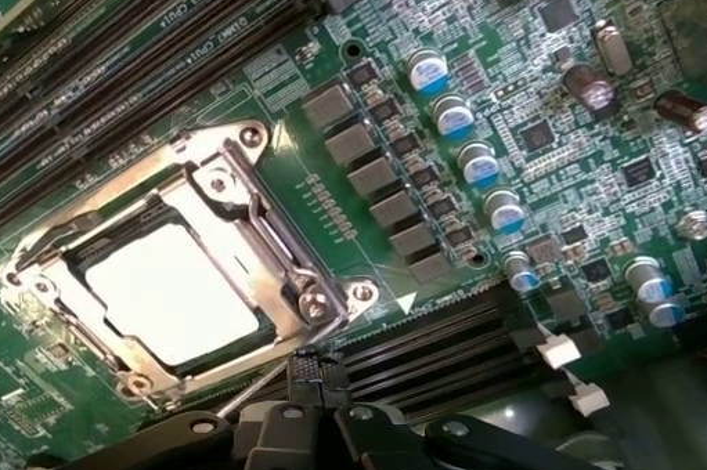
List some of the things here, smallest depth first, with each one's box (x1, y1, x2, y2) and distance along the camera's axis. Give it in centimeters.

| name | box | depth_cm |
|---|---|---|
| cylindrical capacitor | [562, 64, 617, 112] | 11.1 |
| cylindrical capacitor | [408, 48, 448, 97] | 11.5 |
| cylindrical capacitor | [432, 95, 475, 138] | 11.9 |
| cylindrical capacitor | [458, 142, 499, 188] | 12.4 |
| cylindrical capacitor | [483, 189, 526, 234] | 12.9 |
| cylindrical capacitor | [624, 256, 674, 304] | 13.7 |
| cylindrical capacitor | [641, 301, 685, 328] | 13.8 |
| cylindrical capacitor | [502, 250, 540, 293] | 13.9 |

